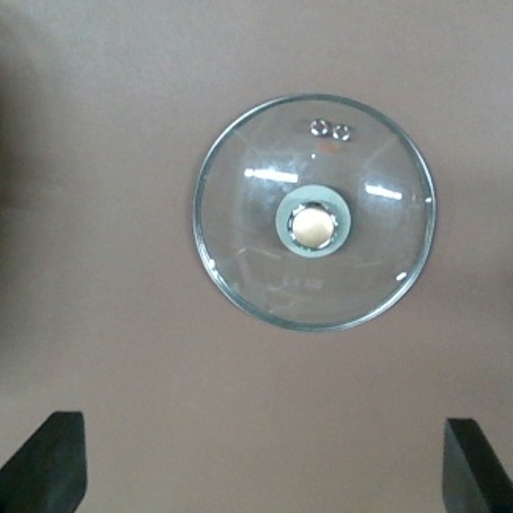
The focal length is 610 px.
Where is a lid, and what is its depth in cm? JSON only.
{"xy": [315, 197], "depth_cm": 56.3}
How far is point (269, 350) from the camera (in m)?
0.637
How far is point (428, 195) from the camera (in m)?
0.602
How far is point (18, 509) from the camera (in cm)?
11.6
